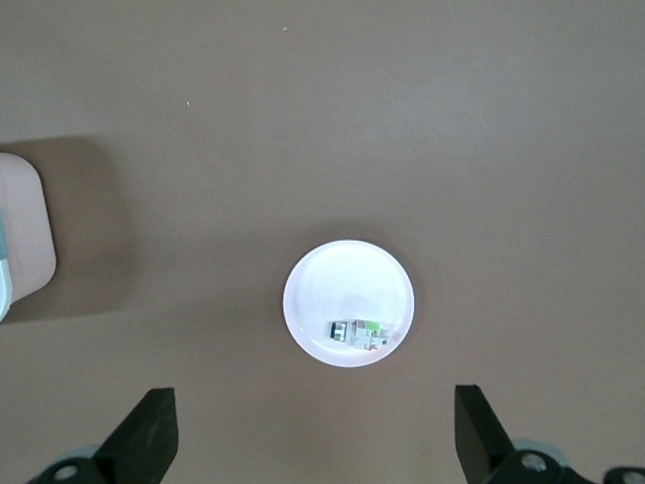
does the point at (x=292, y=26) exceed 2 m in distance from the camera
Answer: No
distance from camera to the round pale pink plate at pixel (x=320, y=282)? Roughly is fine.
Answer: 0.68 m
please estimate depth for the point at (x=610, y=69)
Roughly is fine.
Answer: 0.60 m
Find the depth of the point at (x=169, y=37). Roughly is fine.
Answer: 0.64 m
